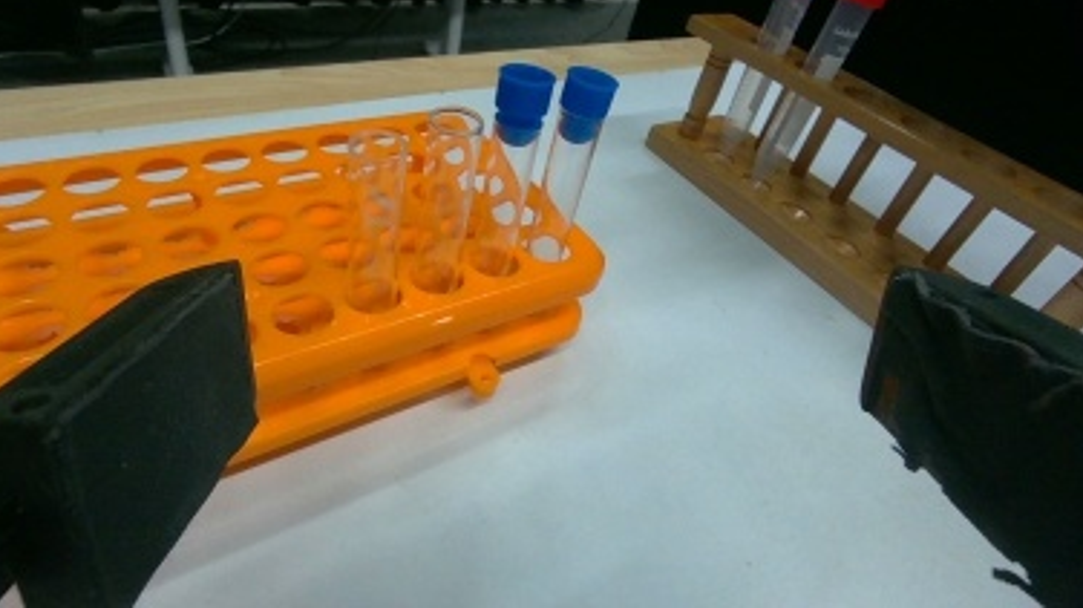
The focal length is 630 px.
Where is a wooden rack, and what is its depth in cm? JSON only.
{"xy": [848, 243], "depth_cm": 33.0}
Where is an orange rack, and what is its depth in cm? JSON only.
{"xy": [30, 240], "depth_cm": 19.3}
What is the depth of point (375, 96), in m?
0.444
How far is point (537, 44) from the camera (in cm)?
216.3
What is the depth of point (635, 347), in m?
0.266
